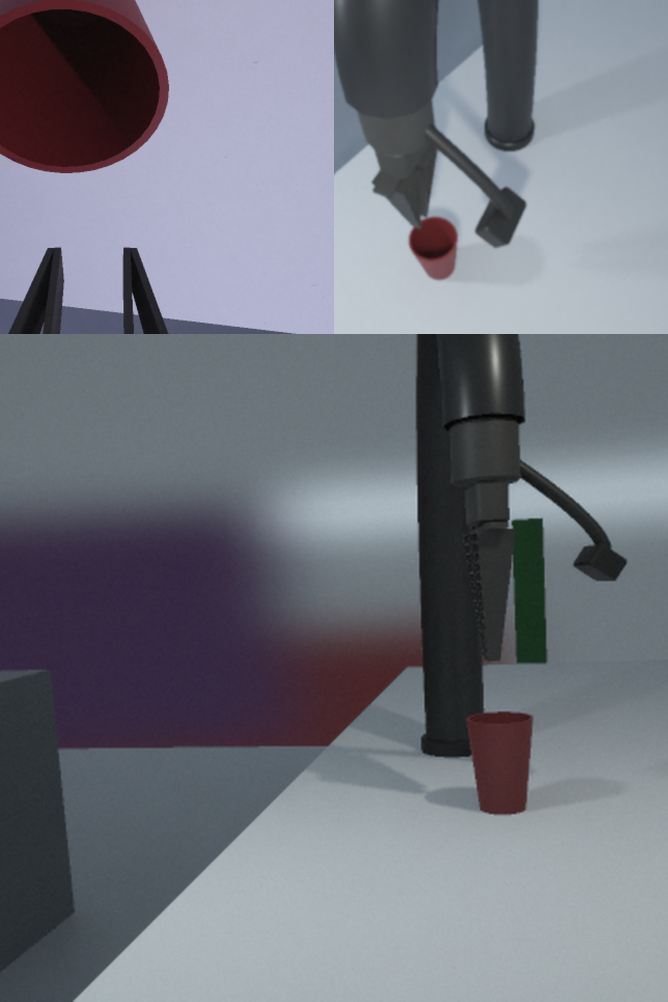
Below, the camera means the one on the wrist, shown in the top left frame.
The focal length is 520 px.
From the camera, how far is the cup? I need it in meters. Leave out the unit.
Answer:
0.225
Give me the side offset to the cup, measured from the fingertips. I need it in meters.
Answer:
left by 0.016
